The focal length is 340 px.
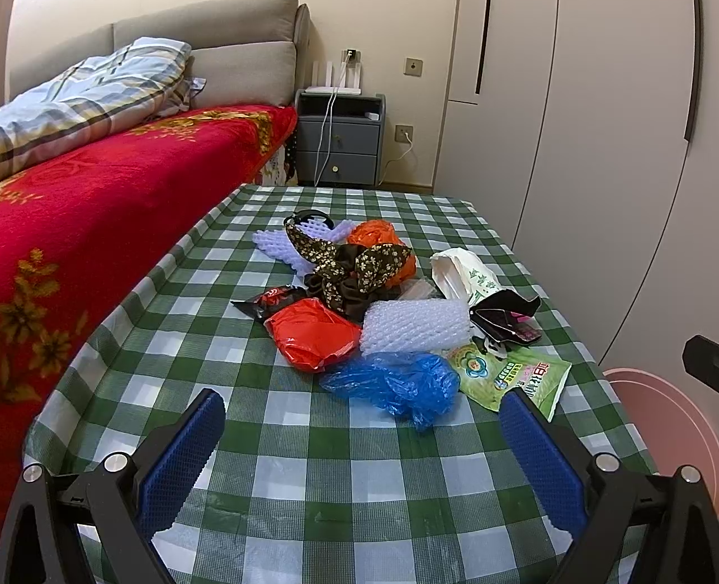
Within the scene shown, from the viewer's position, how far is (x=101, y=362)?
223 mm

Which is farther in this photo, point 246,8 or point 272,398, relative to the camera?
point 246,8

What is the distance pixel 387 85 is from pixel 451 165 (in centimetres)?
50.1

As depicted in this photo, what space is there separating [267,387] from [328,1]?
1660 mm

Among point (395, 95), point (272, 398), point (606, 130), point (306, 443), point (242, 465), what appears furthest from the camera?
point (395, 95)

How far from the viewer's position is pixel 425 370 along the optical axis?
0.25m

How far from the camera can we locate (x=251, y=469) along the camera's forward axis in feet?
0.61

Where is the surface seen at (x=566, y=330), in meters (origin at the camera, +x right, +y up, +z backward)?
(0.230, -0.042, -0.332)

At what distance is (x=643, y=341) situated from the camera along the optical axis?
0.39 meters

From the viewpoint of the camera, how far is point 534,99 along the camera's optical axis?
0.69 metres

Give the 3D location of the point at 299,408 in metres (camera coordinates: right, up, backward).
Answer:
(-0.043, -0.083, -0.234)

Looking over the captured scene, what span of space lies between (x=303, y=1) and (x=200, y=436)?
1.74m

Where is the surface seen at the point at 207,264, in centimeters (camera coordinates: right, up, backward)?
(-18.6, 3.4, -39.0)

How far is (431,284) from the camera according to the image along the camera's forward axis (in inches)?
15.20

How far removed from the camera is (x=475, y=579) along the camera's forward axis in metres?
0.13

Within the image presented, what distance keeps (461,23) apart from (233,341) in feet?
5.24

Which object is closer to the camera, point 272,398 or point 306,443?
point 306,443

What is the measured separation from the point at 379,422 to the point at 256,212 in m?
0.43

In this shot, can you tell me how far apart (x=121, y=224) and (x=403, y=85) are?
1500mm

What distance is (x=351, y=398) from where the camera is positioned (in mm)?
246

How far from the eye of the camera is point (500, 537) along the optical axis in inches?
6.01

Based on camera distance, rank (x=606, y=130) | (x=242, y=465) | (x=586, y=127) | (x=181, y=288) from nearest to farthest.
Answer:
(x=242, y=465) → (x=181, y=288) → (x=606, y=130) → (x=586, y=127)

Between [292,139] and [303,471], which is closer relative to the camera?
[303,471]
